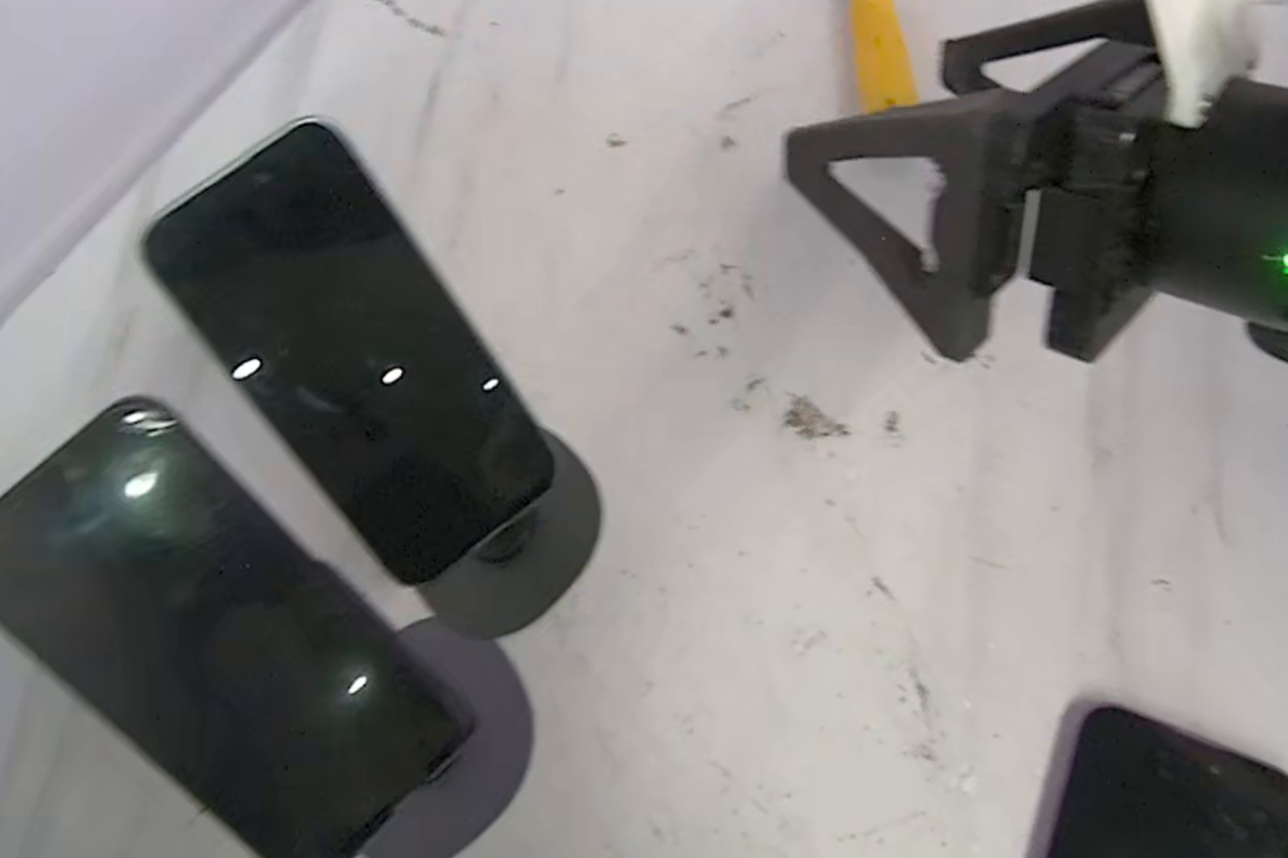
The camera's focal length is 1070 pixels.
Plotting raw top-origin pixel (x, y) centers on a standard y-up chart, which point sits nearer the chart's top, the yellow handle located at [871, 15] or the black phone located at [293, 272]? the black phone
Which arrow key, left or right, moves a cursor on this image from the black phone located at [293, 272] toward the yellow handle located at [871, 15]? right
Suppose a detector swapped the horizontal pixel positions of the yellow handle located at [871, 15] and the black phone located at [293, 272], with x growing rightward. Would the x-value it gives the yellow handle located at [871, 15] be too large or too small? too small
